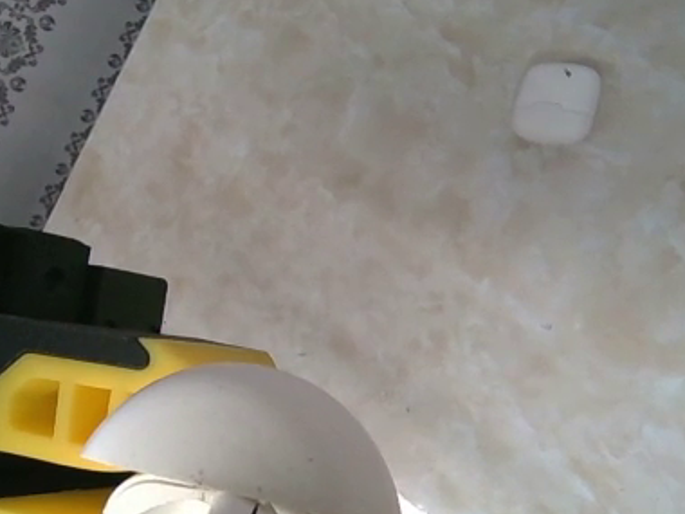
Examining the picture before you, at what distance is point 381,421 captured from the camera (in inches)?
17.14

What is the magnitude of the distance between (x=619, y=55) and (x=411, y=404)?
23.3cm

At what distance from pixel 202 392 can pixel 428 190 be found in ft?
1.199

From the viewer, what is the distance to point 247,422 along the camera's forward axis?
0.097 m

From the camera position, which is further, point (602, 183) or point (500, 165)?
point (500, 165)

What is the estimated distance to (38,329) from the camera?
13.0cm

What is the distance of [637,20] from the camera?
0.408m

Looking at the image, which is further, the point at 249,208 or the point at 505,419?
the point at 249,208

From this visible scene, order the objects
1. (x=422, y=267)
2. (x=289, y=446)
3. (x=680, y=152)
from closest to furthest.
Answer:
1. (x=289, y=446)
2. (x=680, y=152)
3. (x=422, y=267)

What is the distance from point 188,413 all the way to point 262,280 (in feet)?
1.334

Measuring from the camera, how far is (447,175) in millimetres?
447

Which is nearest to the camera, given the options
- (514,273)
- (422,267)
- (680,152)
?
(680,152)

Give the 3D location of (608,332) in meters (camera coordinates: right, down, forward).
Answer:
(0.141, 0.041, 0.380)

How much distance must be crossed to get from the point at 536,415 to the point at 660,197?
5.27 inches

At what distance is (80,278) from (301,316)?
30.6 centimetres

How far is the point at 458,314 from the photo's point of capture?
1.394ft

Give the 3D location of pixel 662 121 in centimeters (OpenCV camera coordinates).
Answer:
(17.2, -7.2, 39.0)

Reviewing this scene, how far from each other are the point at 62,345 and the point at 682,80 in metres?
0.367

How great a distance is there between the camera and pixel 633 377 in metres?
0.369

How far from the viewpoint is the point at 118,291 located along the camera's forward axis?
18.6 centimetres

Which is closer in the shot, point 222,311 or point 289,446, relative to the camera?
point 289,446

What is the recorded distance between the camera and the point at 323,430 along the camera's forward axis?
99 millimetres

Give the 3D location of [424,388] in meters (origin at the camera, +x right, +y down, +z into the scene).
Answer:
(0.049, 0.080, 0.426)
